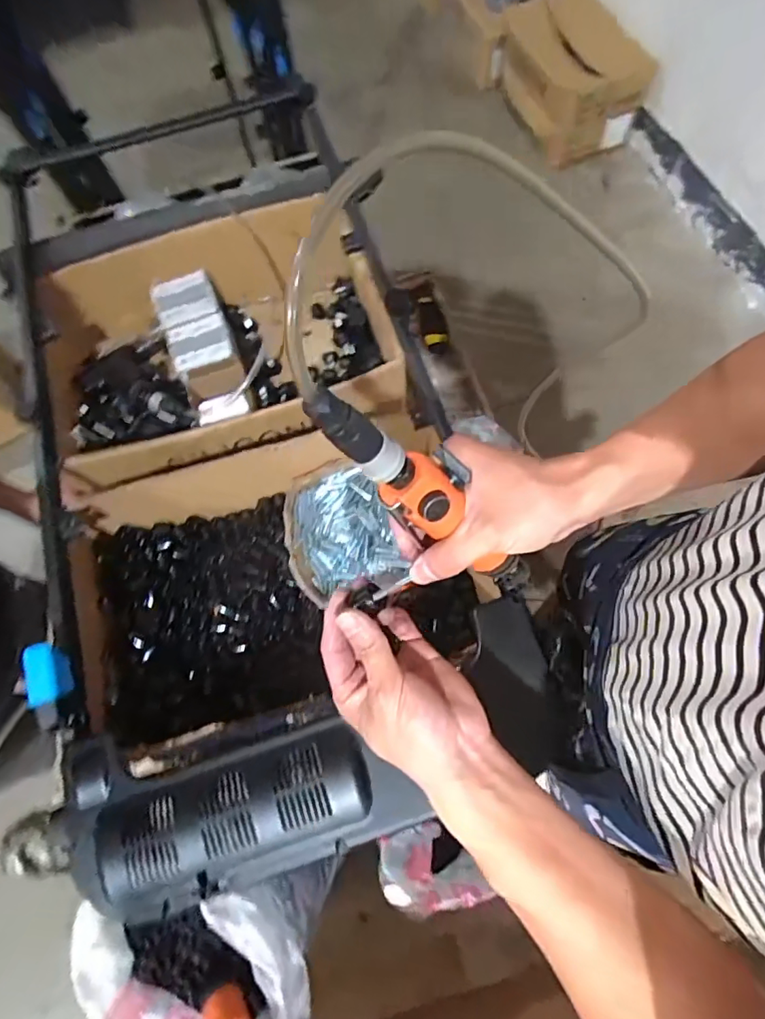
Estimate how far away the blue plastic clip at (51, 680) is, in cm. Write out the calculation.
Endpoints: (37, 643), (54, 727)
Physical size ≈ 8.5 cm
Apparent size = √((54 − 37)² + (727 − 643)²) = 86 px
Focal length ≈ 530 px
Distance = focal length × physical size / apparent size = 530 × 8.5 / 86 = 52.4 cm
